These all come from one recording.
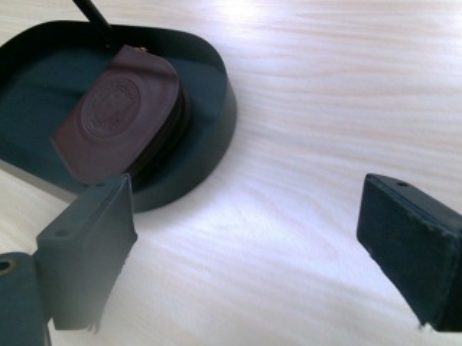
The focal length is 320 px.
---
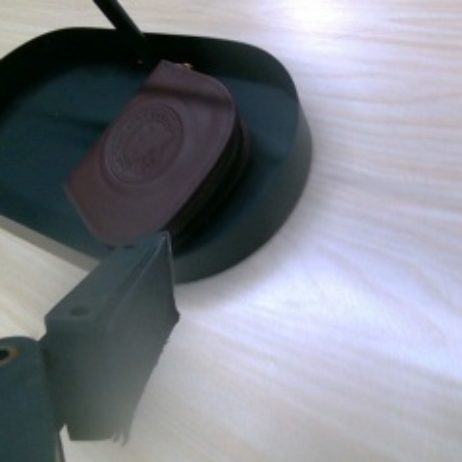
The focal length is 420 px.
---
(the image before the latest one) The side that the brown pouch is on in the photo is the left.
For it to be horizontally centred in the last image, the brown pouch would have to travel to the right.
